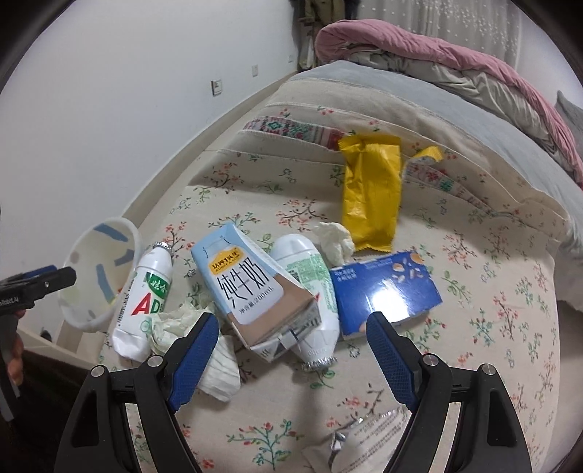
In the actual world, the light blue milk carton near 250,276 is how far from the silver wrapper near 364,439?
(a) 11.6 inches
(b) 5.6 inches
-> b
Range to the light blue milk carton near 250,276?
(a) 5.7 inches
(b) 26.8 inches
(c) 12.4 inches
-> a
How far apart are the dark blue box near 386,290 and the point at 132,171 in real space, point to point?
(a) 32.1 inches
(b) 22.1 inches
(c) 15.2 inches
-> a
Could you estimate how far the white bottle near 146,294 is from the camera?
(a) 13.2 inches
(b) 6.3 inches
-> b
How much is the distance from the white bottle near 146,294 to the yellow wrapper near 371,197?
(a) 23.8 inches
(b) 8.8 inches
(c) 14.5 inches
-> b
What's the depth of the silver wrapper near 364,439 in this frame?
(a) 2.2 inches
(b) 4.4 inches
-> b
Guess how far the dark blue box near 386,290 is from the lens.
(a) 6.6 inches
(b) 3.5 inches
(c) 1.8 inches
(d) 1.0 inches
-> a
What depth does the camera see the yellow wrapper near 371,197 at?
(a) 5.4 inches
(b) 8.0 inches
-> b
